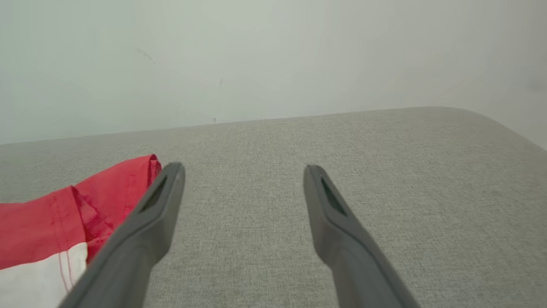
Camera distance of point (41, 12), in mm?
Approximately 567 millimeters
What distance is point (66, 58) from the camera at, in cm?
Approximately 62.2 centimeters
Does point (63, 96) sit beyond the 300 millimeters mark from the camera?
Yes
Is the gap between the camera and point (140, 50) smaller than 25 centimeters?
No
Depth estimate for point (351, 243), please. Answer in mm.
Approximately 78 millimeters
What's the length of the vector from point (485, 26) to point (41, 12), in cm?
Approximately 93.8 centimeters
